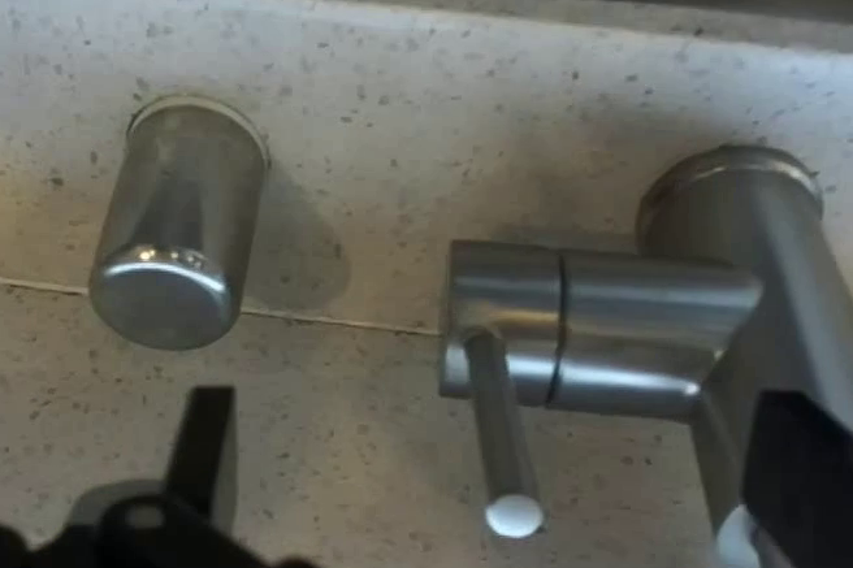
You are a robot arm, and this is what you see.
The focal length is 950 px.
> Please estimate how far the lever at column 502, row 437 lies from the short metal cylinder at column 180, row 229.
108 millimeters.
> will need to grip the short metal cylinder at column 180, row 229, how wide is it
41 millimeters.
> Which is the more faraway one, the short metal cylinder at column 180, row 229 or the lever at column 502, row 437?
The short metal cylinder.
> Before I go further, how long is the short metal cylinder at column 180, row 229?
77 millimeters.
